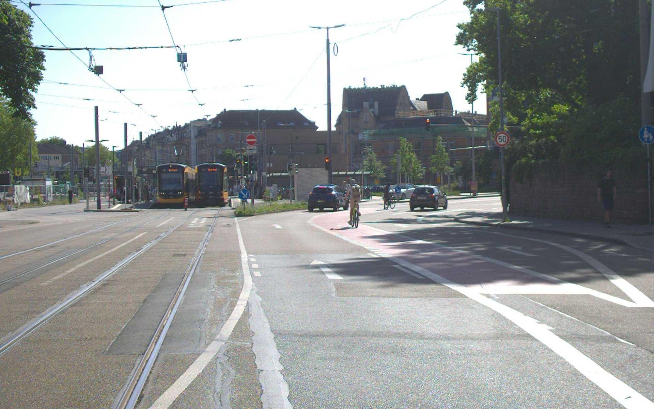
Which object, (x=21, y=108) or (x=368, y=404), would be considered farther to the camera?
(x=21, y=108)

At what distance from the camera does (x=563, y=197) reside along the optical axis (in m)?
48.2

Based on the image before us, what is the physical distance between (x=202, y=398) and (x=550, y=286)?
34.3 ft

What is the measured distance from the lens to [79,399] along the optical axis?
8258mm

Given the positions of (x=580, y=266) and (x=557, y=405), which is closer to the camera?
(x=557, y=405)

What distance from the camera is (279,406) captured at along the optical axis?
26.0 feet

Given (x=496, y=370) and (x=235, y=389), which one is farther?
(x=496, y=370)

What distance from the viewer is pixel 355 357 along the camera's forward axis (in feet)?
34.3

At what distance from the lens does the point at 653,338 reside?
12055 mm

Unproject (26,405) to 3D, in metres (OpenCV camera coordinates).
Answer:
(-2.07, 1.41, 8.09)

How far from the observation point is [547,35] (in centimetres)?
5070

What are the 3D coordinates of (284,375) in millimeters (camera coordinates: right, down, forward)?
(-325, 1389, 9352)

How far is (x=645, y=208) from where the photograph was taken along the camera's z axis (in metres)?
38.4

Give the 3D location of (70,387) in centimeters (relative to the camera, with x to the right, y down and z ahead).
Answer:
(-193, 140, 885)

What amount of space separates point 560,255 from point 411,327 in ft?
41.6

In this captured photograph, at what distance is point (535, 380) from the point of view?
30.6ft

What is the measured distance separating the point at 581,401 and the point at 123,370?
3727 millimetres

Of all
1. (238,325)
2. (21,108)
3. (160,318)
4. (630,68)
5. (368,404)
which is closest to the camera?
(368,404)

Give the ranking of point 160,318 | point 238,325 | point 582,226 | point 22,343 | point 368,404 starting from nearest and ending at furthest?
1. point 368,404
2. point 22,343
3. point 238,325
4. point 160,318
5. point 582,226

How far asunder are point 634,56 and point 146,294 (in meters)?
36.4

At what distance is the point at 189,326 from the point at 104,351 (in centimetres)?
189

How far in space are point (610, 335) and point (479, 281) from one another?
626 cm

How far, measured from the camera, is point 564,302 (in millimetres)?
15546
